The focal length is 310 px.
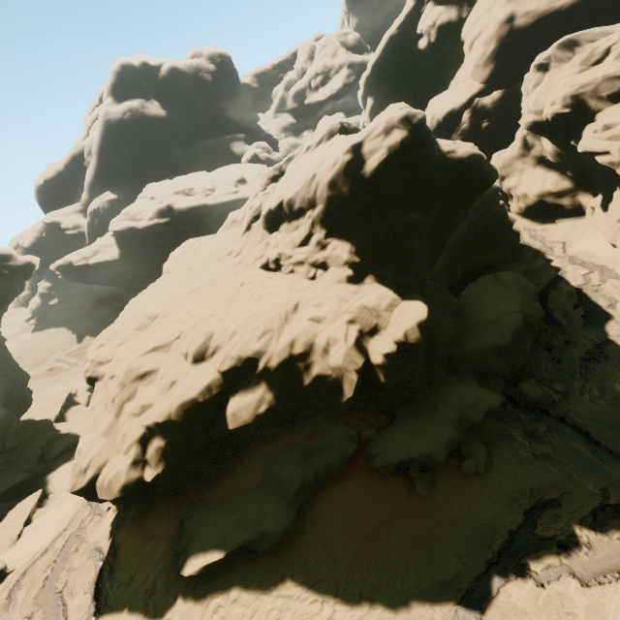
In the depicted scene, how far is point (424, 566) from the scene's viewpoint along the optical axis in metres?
9.10

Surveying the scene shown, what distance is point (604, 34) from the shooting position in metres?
18.0

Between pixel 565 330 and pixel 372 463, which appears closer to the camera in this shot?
pixel 372 463

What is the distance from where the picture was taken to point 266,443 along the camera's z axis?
1267cm

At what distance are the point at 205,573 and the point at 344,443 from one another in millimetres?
6389

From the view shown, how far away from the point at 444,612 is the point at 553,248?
2265 cm

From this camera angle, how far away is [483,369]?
12883mm

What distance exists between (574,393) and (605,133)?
1458cm

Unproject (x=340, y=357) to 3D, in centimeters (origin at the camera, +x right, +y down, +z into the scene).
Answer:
(101, 158, 1024)

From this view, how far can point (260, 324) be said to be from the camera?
1164cm

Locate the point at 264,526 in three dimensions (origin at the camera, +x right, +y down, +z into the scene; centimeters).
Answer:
(-152, 732, 1048)

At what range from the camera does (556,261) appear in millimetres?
19797

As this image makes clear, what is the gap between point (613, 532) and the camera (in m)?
8.22

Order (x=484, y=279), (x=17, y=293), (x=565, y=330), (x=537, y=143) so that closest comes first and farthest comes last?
(x=565, y=330) < (x=484, y=279) < (x=537, y=143) < (x=17, y=293)

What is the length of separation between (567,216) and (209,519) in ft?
97.3

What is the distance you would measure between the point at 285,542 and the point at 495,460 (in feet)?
25.1

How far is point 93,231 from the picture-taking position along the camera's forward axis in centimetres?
6538

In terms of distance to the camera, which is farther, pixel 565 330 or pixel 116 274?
pixel 116 274

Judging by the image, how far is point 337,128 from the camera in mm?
18125

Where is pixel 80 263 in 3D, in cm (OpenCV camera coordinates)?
(-3086, -633, 4175)

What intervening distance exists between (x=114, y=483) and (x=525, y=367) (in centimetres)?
1700

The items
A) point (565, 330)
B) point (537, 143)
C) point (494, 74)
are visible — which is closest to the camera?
point (565, 330)

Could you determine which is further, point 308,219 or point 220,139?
point 220,139
